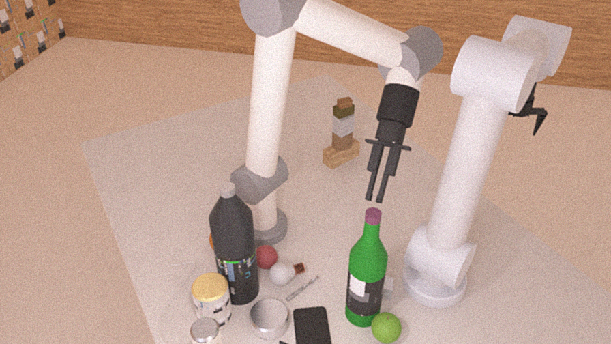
- depth at the ball at (x=266, y=256) (cm): 115.8
- foreground pick, the block at (x=343, y=111) vs point (x=226, y=307): point (x=226, y=307)
- distance from camera to the can at (x=213, y=298) (cm): 99.6
- lens-to-point (x=441, y=265) distance (cm): 104.2
- range to the bottle at (x=366, y=273) (cm): 95.8
- camera depth of point (x=305, y=200) (cm): 138.5
- camera-nearest of point (x=72, y=245) and point (x=436, y=270): point (x=436, y=270)
